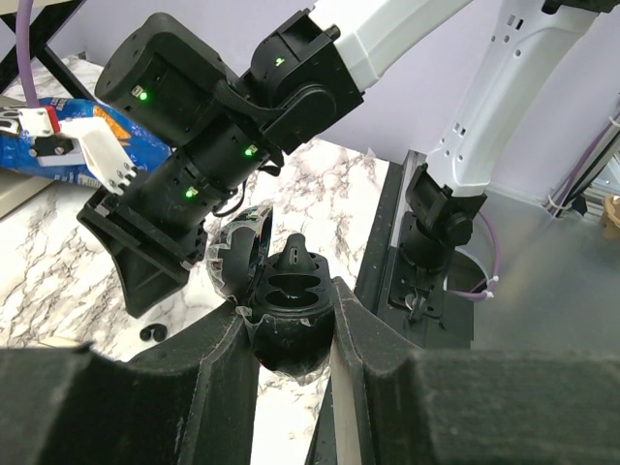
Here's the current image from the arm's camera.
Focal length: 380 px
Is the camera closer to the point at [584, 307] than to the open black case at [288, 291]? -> Nope.
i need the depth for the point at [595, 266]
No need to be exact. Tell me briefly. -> Roughly 625 millimetres.
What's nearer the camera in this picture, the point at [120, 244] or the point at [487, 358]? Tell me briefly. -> The point at [487, 358] is closer.
